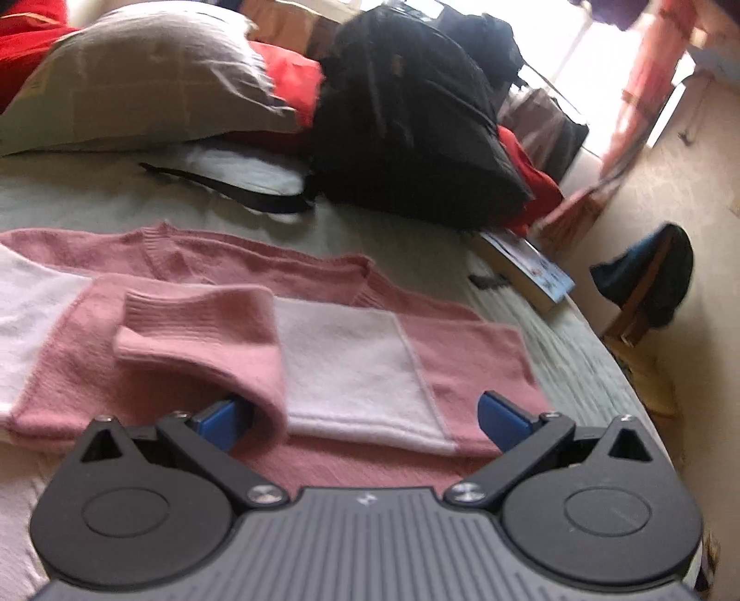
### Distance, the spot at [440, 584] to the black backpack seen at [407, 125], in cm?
roughly 41.0 cm

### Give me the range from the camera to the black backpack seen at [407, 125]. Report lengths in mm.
roughly 357 mm

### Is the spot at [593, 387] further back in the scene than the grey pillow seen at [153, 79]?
yes

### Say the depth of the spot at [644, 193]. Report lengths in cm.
roughly 124.7 cm

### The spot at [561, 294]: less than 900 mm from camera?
yes

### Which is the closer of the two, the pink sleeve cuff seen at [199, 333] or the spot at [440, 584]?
the spot at [440, 584]

